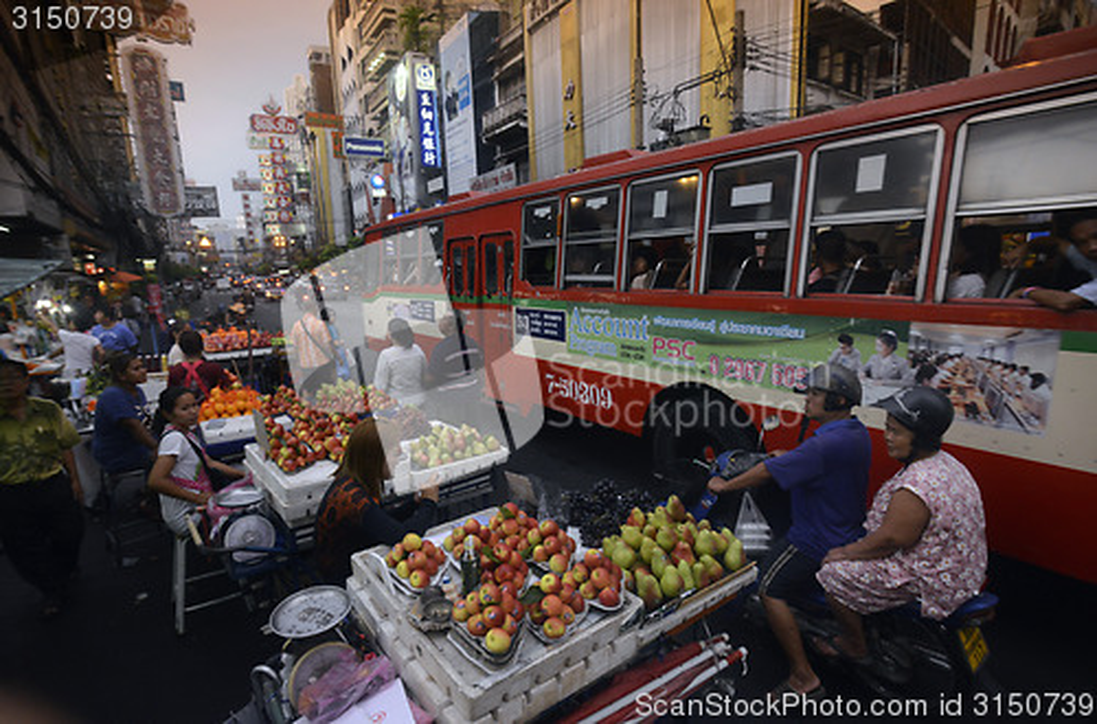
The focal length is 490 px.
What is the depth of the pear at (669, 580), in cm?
252.5
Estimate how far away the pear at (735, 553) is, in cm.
286.9
